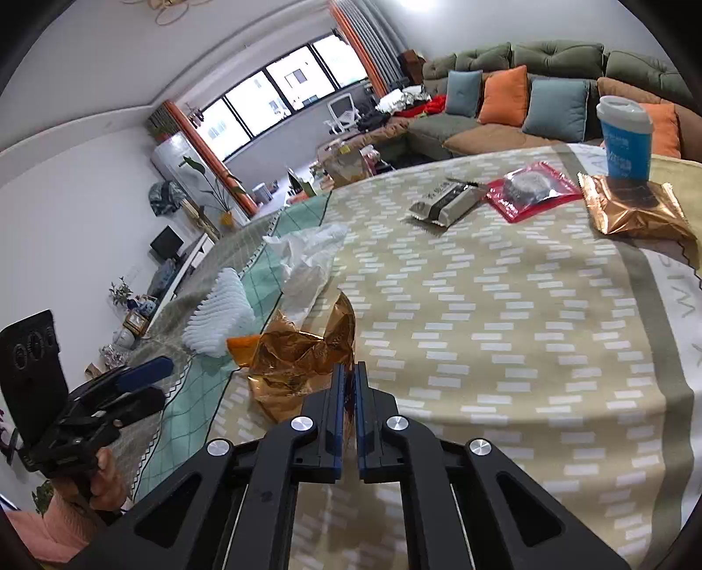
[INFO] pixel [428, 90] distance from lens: 1887 millimeters
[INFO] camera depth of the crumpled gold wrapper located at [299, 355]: 136 millimeters
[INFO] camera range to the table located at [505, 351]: 111 millimeters
